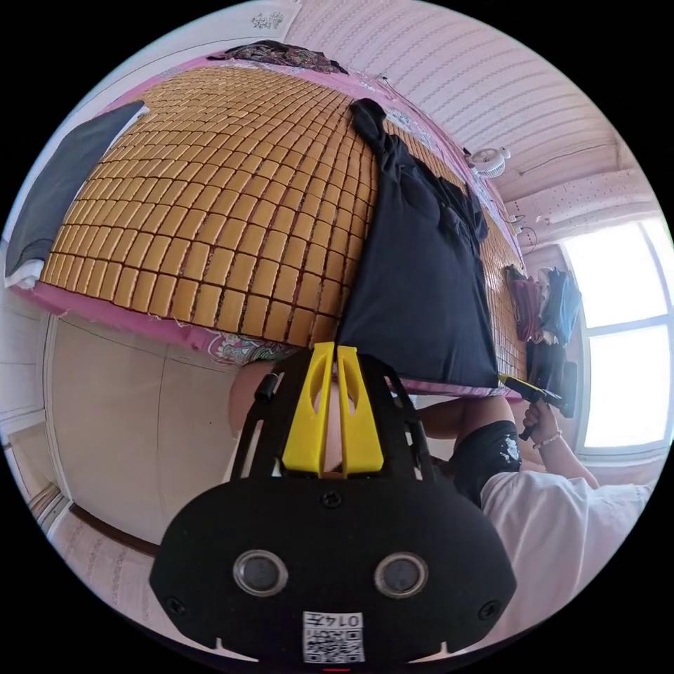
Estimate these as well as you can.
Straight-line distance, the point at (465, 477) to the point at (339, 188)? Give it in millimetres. Approx. 887 mm
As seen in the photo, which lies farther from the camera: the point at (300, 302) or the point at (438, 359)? The point at (438, 359)
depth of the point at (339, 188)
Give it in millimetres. Approx. 345 mm
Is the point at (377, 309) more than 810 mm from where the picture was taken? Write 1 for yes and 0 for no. 0
